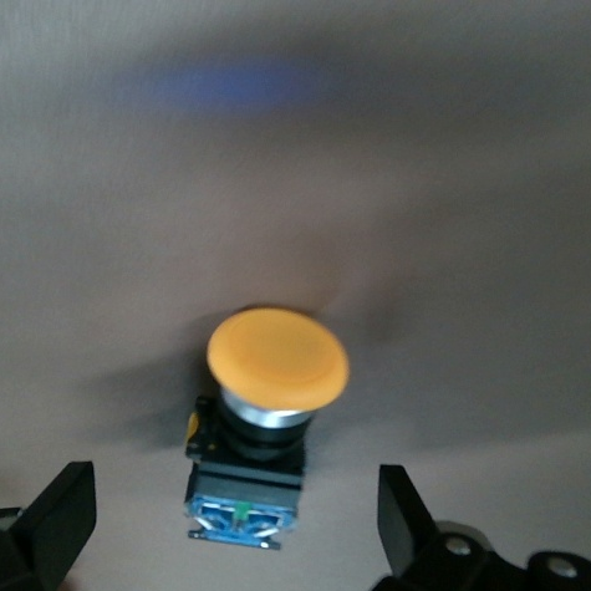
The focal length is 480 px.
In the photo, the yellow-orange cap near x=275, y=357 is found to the right of the gripper.
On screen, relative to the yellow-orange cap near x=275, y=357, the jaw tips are lower.
